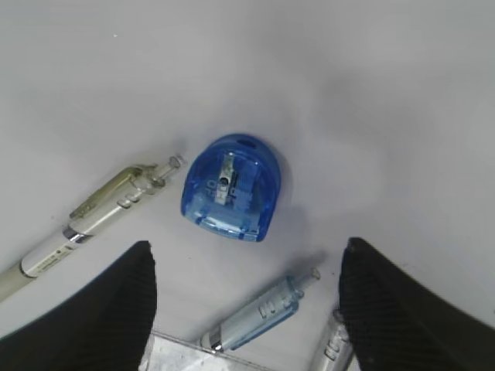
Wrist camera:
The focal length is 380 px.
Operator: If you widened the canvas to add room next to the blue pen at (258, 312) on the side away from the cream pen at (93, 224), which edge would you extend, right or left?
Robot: right
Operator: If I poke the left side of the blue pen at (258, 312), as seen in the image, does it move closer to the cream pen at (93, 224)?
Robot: no
